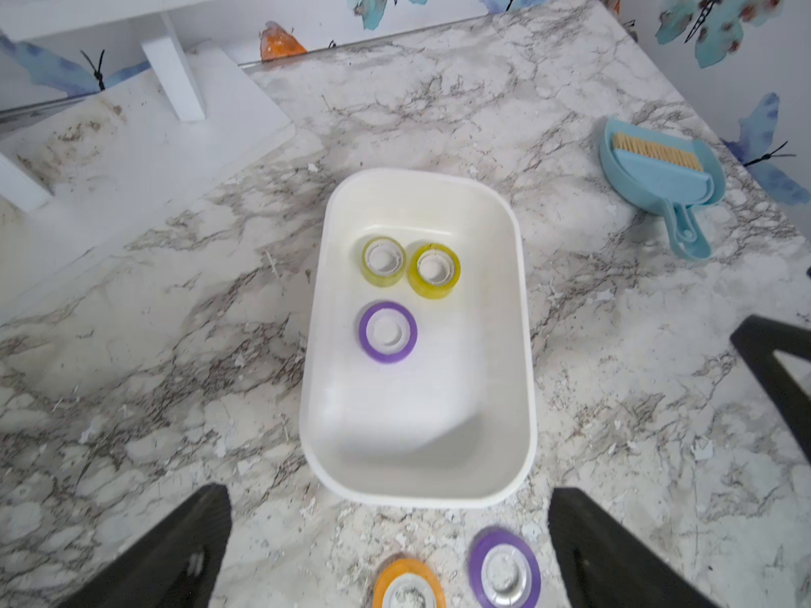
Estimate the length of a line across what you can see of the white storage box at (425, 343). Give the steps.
Physical span ≈ 23.8 cm
Edges: (411, 508), (440, 174)
Span in pixels = √((440 − 411)² + (508 − 174)²) = 335 px
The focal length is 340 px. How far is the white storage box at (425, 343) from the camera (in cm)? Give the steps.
Distance = focal length × physical span ÷ span in pixels = 340 × 23.8 ÷ 335 = 24.2 cm
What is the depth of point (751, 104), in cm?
45.3
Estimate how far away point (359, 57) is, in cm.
41.7
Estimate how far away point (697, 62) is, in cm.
48.7
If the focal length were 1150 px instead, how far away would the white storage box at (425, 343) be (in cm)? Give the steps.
Distance = focal length × physical span ÷ span in pixels = 1150 × 23.8 ÷ 335 = 81.7 cm
